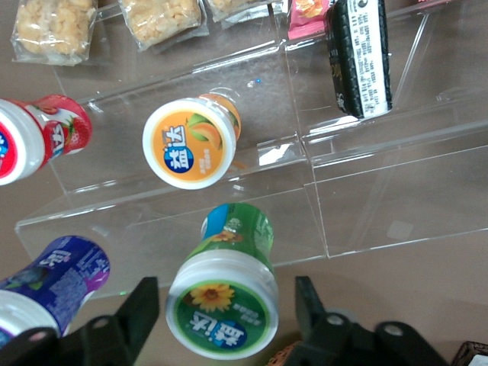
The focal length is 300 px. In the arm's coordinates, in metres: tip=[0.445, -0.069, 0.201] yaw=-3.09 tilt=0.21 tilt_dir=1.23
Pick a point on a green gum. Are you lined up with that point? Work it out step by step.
Green gum: pixel (226, 299)
Where the gripper would land: (228, 284)
Error right in the picture ≈ 0.001 m
Error up in the picture ≈ 0.008 m (measured parallel to the ground, though from here the point appears below the landing spot)
Picture right, in the arm's axes = (cos(yaw), sin(yaw)) = (cos(-3.09), sin(-3.09)) = (-0.999, -0.052)
Picture up, in the arm's axes = (-sin(yaw), cos(yaw)) = (0.052, -0.999)
Move = error right × picture right + error up × picture up = 0.001 × (-0.999, -0.052) + 0.008 × (0.052, -0.999) = (-0.001, -0.008) m
Goal = tip + move = (0.445, -0.069) + (-0.001, -0.008) = (0.444, -0.077) m
Length of the move = √((-0.001)² + (-0.008)²) = 0.008 m
Lined up (within 0.02 m)? 0.008 < 0.02, so yes
